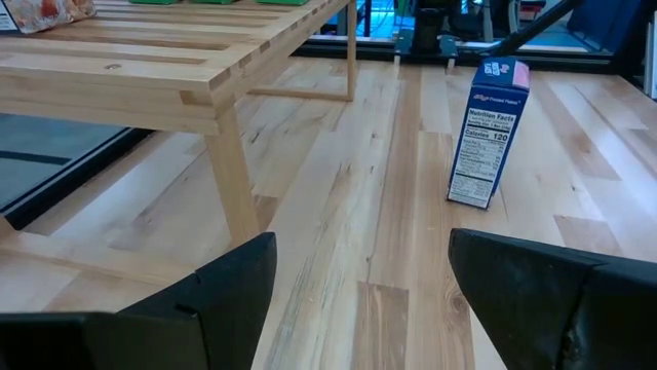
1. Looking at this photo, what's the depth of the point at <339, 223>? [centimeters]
~32.2 cm
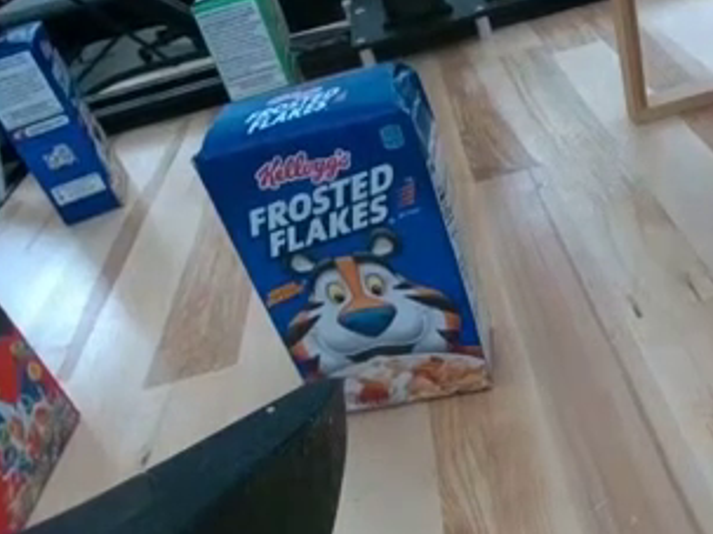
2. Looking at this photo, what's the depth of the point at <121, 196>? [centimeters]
~60.0 cm
